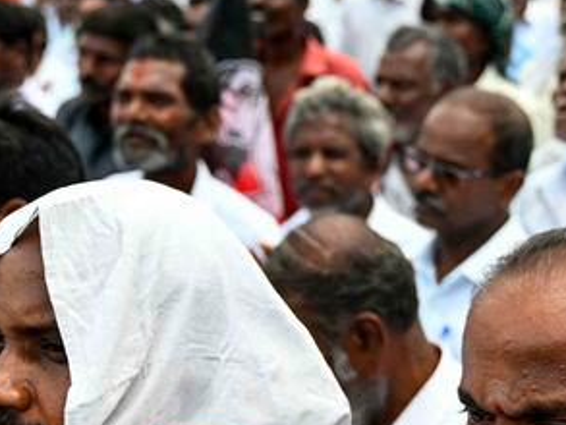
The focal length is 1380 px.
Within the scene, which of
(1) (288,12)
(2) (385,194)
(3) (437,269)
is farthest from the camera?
(1) (288,12)

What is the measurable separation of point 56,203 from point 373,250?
1.25 meters

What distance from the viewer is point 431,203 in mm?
4104

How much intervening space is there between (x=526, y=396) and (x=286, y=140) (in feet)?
9.65

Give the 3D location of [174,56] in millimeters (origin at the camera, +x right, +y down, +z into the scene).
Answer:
(-364, -525, 4680)

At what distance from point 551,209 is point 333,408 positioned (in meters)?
2.86

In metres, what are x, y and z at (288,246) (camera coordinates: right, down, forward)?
(0.01, 0.07, 3.06)

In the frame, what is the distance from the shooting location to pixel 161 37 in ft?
15.5

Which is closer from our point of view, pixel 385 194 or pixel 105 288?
pixel 105 288

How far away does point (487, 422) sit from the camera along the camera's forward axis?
1952mm

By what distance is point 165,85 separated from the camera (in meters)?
4.62

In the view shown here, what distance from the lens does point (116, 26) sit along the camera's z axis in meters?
5.67

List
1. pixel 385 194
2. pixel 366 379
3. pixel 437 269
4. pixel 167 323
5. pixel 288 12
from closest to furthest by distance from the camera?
1. pixel 167 323
2. pixel 366 379
3. pixel 437 269
4. pixel 385 194
5. pixel 288 12

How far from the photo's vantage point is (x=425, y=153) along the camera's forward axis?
4.12 metres

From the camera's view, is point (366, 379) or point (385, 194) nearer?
point (366, 379)

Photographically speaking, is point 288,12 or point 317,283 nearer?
point 317,283

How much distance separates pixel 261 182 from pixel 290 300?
2.56 m

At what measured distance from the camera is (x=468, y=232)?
4076mm

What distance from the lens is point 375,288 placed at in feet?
9.52

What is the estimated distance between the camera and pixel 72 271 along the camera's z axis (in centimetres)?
180

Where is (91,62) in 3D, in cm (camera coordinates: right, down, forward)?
(-78, -61, 567)

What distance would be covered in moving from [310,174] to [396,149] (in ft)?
2.96

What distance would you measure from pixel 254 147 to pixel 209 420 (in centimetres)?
381
